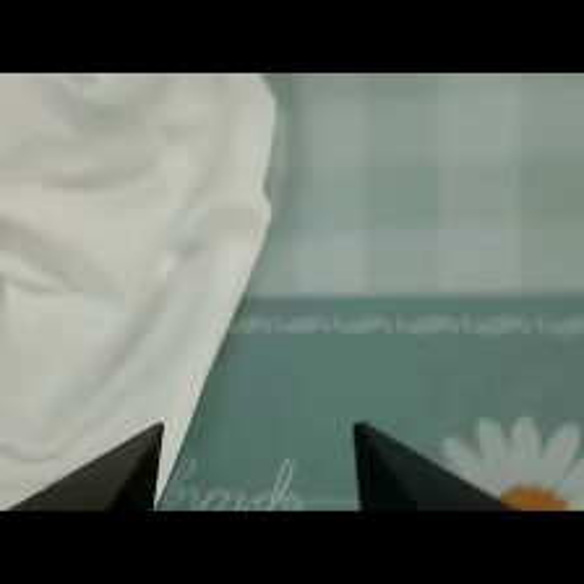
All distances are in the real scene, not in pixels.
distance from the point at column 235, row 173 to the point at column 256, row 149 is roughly 18 mm
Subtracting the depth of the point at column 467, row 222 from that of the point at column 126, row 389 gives 73 mm.
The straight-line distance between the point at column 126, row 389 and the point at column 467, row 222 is 231 mm.
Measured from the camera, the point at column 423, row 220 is 325 mm away.
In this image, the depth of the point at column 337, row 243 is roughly 341 mm.
